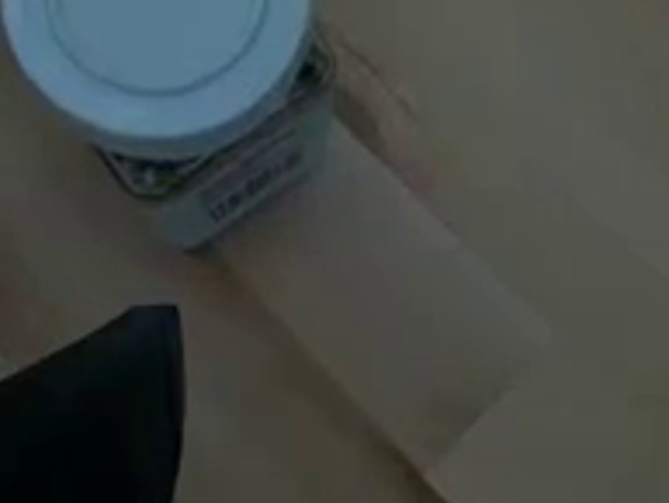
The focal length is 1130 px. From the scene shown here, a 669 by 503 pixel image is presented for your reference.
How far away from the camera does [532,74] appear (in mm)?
277

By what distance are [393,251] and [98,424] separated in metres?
0.186

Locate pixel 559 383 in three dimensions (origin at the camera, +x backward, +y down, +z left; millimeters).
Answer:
(-269, 31, -54)

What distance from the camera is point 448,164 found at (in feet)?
0.899

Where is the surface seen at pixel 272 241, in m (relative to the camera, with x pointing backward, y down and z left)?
(-0.270, -0.003, 0.014)

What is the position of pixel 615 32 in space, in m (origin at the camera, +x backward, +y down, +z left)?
(-0.280, -0.056, -0.072)

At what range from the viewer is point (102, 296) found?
26.7 cm

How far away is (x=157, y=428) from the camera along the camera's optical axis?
0.101 m

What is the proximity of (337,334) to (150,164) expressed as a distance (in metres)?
0.097

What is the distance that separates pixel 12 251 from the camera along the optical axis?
0.878 ft

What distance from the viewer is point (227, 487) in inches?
10.36

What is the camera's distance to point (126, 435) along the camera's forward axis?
9.4 cm

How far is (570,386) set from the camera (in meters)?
0.269

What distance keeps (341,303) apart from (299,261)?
0.014 m

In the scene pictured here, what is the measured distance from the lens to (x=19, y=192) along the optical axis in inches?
10.61
